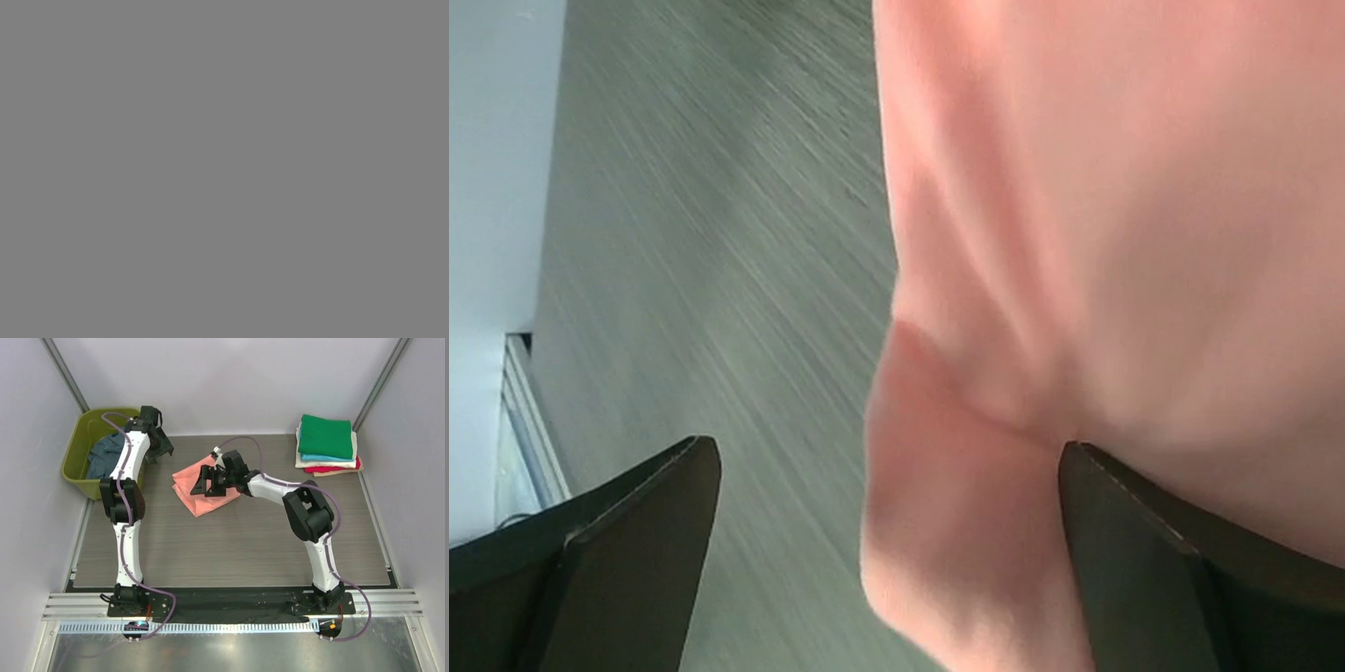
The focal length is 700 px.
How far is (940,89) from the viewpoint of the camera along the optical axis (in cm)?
17.2

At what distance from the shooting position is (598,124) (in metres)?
0.403

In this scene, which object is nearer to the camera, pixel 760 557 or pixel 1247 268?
pixel 1247 268

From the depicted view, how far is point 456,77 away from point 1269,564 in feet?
1.856

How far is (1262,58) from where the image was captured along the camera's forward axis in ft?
0.410

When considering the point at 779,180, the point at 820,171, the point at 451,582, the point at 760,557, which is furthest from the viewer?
the point at 760,557

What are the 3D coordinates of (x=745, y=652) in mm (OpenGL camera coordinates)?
(-69, -145, -312)

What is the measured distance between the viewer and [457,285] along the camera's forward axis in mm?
570

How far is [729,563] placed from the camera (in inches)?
12.54

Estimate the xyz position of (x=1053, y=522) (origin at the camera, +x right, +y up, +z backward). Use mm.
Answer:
(36, -43, -158)

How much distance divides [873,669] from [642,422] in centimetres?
21.4

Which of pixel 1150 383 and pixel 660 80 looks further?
pixel 660 80

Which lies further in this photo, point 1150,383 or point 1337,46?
point 1150,383

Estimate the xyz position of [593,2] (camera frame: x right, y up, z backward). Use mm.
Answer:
(-167, 183, -392)

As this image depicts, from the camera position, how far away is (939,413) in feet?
0.573

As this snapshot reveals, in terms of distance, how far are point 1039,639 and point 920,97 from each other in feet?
0.427

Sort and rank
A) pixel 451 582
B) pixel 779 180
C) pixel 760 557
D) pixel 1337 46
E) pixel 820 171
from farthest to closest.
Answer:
pixel 760 557 → pixel 779 180 → pixel 820 171 → pixel 1337 46 → pixel 451 582

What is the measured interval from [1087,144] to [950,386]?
65 millimetres

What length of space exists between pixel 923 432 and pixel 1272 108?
10.0 cm

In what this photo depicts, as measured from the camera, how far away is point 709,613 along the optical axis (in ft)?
1.113

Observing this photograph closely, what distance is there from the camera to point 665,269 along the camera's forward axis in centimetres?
34.6

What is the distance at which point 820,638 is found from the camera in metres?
0.262

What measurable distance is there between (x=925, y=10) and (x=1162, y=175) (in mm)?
73
